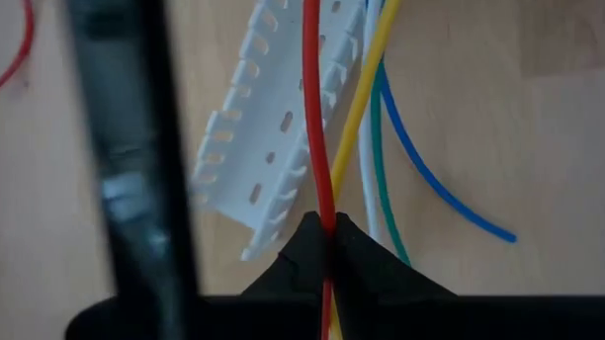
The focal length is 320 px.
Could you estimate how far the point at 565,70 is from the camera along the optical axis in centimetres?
16.8

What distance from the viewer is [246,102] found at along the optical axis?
0.199 metres

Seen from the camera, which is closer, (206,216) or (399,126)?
(399,126)

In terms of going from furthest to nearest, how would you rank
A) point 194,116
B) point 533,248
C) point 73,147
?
1. point 73,147
2. point 194,116
3. point 533,248

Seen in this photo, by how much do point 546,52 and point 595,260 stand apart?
0.371 ft

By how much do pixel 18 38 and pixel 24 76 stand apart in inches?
1.17

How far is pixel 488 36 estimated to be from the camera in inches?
6.91

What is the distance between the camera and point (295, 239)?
84 millimetres

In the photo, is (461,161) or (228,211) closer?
(461,161)

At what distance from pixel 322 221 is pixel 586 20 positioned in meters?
0.182

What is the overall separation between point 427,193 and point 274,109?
0.341ft

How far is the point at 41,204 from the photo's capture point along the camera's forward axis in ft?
0.809

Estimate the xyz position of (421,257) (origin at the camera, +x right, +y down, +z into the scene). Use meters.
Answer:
(0.070, 0.051, 0.187)

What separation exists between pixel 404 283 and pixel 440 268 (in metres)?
0.142

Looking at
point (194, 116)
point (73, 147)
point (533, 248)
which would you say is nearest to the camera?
point (533, 248)

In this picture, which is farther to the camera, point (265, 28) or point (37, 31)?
point (37, 31)

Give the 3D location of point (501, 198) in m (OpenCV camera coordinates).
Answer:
(0.111, 0.016, 0.177)

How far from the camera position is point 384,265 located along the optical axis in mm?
70

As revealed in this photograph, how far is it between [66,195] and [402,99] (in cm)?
25.2

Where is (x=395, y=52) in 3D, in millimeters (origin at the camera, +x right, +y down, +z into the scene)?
(54, -68, 187)

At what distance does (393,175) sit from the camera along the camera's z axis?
0.189 meters

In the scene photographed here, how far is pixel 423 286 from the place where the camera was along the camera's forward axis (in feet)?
0.198

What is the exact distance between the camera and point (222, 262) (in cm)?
21.5
